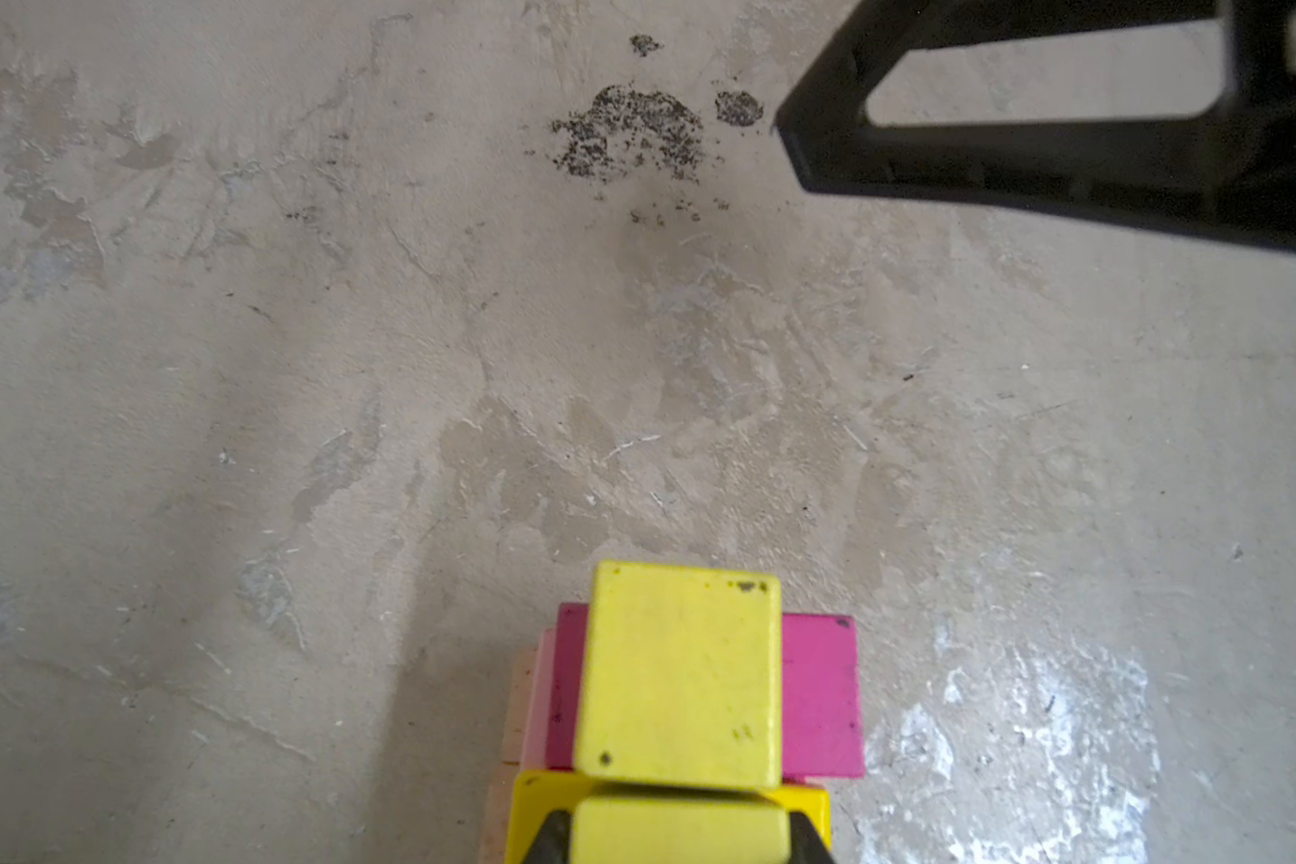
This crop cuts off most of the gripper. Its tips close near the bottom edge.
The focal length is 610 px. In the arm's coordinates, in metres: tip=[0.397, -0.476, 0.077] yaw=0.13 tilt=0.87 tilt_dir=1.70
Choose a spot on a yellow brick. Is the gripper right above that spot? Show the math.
Yellow brick: pixel (681, 661)
Where the gripper would land: (669, 857)
Gap right in the image ≈ 0.002 m
Gap up in the image ≈ 0.025 m
Image right, in the arm's axes = (cos(yaw), sin(yaw)) = (cos(0.13), sin(0.13)) = (0.992, 0.130)
Image up, in the arm's axes = (-sin(yaw), cos(yaw)) = (-0.130, 0.992)
Move = gap right × image right + gap up × image up = 0.002 × (0.992, 0.130) + 0.025 × (-0.130, 0.992) = (-0.001, 0.025) m
New position = tip + move = (0.397, -0.476) + (-0.001, 0.025) = (0.396, -0.451) m
Distance to move = √((-0.001)² + 0.025²) = 0.025 m
Lined up (within 0.02 m)? 0.025 ≥ 0.02, so no
